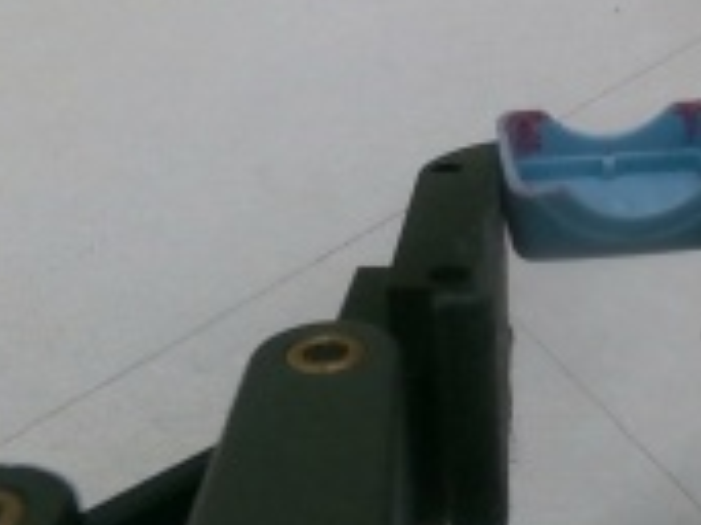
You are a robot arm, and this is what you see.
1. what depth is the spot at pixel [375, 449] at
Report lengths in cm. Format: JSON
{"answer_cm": 7}
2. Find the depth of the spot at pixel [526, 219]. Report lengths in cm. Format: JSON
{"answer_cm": 11}
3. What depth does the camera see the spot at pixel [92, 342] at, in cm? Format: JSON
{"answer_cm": 18}
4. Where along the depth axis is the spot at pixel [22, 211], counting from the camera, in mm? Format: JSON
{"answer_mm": 204}
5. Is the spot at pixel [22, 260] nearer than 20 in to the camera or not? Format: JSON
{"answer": true}
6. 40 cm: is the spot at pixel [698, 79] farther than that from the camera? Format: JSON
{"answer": false}
